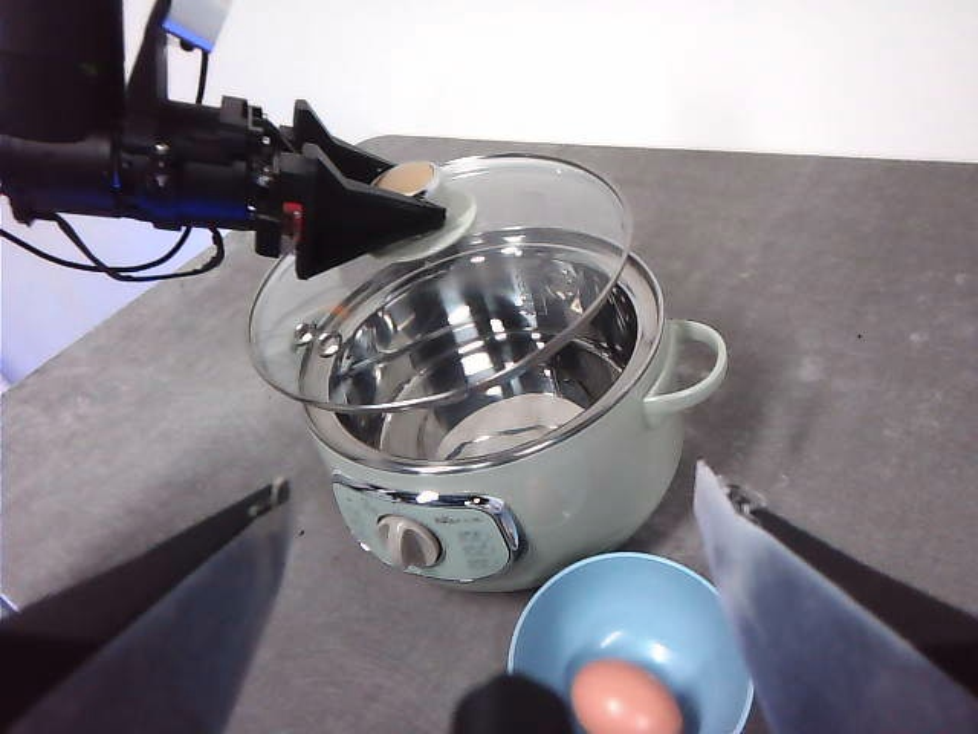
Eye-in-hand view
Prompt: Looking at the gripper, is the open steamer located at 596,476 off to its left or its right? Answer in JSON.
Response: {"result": "right"}

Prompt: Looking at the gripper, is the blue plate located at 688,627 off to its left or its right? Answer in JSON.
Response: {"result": "right"}

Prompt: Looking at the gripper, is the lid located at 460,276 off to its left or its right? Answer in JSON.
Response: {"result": "left"}

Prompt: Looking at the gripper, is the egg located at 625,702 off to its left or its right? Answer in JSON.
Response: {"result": "right"}

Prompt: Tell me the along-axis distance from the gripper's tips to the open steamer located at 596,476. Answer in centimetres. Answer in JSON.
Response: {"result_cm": 21.4}

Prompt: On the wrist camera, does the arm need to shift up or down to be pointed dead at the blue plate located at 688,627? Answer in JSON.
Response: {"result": "down"}

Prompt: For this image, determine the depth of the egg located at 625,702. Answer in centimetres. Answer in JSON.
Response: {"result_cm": 34.5}

